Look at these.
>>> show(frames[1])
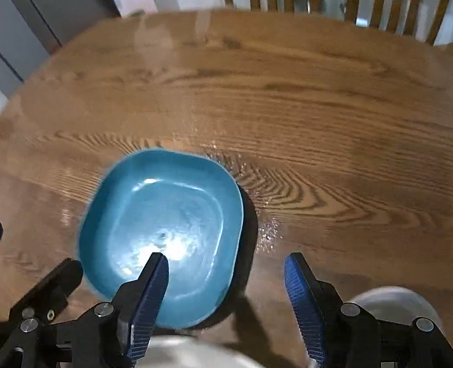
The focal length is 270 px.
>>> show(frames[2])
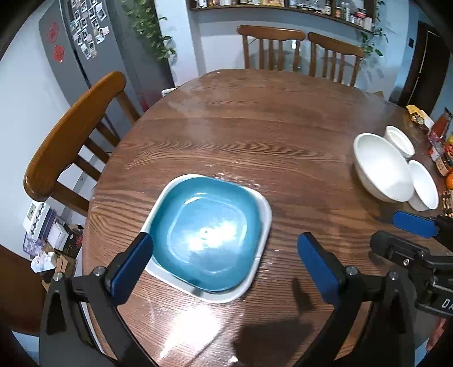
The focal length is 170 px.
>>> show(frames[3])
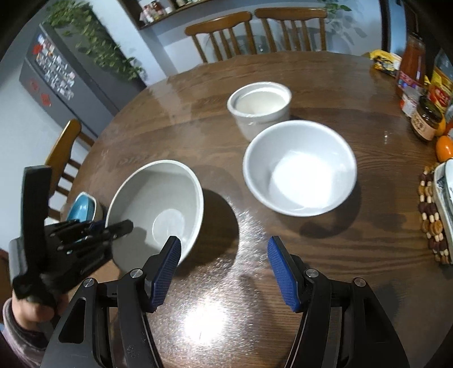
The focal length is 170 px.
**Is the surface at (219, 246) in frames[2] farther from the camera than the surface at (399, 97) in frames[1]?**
No.

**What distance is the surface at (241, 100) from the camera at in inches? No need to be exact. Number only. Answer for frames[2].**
15

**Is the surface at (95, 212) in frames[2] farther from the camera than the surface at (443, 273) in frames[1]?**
Yes.

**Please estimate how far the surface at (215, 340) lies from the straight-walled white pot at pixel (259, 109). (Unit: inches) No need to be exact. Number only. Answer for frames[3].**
12

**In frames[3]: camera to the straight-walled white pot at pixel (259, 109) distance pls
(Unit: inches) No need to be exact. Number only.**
9

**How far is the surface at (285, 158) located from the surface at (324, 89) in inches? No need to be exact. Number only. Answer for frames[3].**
8

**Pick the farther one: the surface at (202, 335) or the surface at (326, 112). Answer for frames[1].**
surface at (326, 112)

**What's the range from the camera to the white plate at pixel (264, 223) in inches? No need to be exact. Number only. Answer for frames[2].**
7

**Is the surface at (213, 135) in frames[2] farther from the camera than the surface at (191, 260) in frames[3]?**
Yes.

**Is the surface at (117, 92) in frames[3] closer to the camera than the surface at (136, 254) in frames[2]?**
No.

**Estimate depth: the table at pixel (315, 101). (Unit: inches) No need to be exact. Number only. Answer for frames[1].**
9

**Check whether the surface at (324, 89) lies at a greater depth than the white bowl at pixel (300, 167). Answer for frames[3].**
Yes.

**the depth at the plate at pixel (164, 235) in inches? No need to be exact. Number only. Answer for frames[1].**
8

